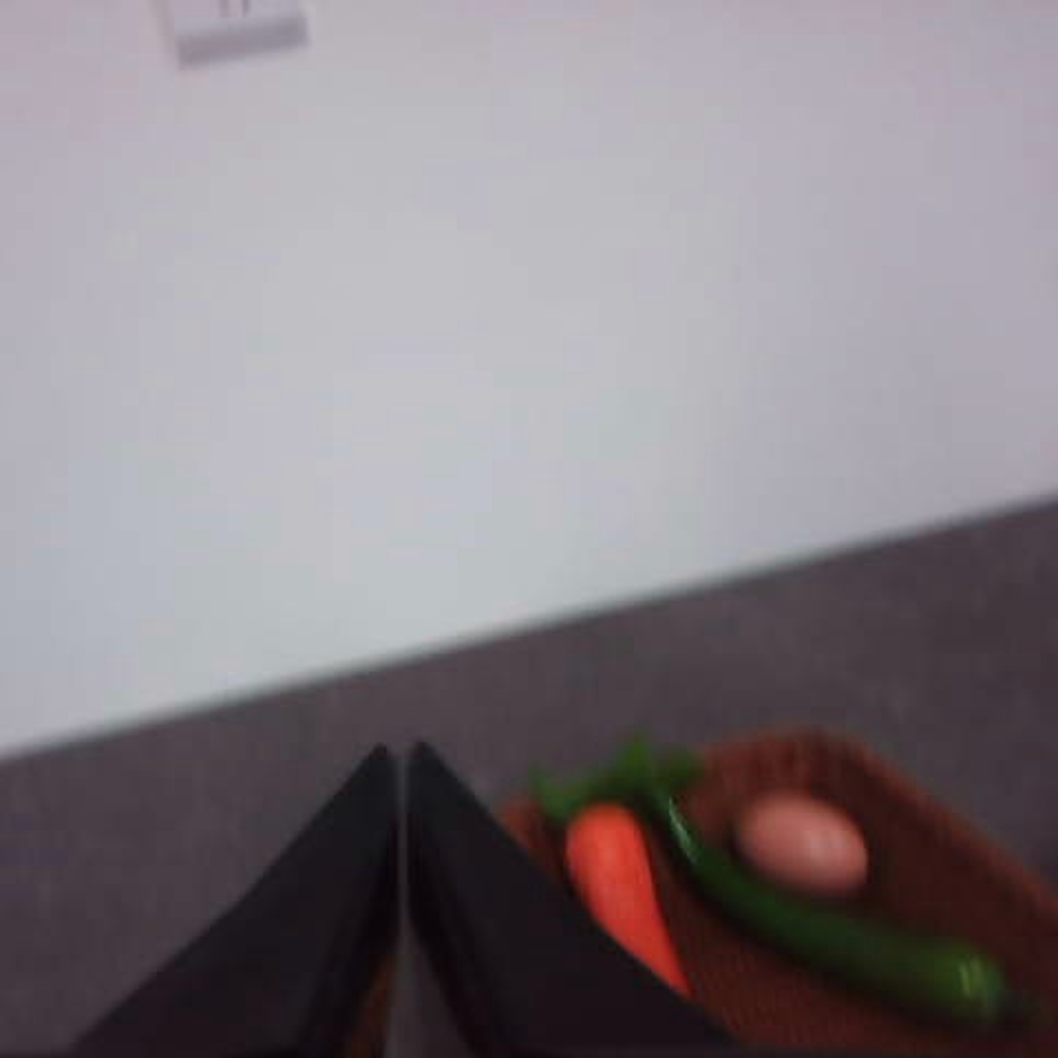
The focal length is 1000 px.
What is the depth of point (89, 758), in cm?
74.9
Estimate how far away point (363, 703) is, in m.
0.755
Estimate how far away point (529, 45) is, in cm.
68.9
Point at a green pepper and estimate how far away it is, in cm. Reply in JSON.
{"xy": [928, 972], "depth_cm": 38.7}
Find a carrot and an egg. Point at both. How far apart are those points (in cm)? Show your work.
Carrot: pixel (604, 849), depth ≈ 45.2 cm
Egg: pixel (796, 838), depth ≈ 46.7 cm
Offset in the image plane ≈ 9.2 cm
Depth offset = 46.7 − 45.2 = 1.5 cm
Distance = √(offset in the image plane² + depth offset²) = √(9.2² + 1.5²) = 9.3 cm
